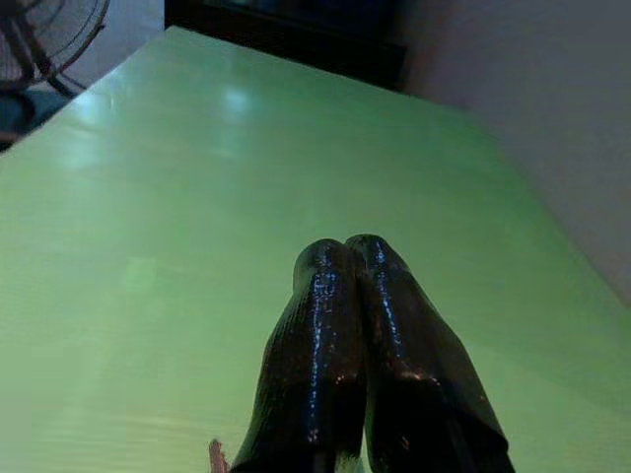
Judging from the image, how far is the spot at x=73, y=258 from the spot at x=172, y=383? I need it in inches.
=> The distance is about 3.2 in.
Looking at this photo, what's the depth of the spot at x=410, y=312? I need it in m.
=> Around 0.066 m.
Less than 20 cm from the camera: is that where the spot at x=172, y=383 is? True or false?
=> true
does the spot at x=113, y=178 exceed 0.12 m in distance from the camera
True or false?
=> true
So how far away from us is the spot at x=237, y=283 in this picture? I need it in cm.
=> Approximately 20.1 cm.
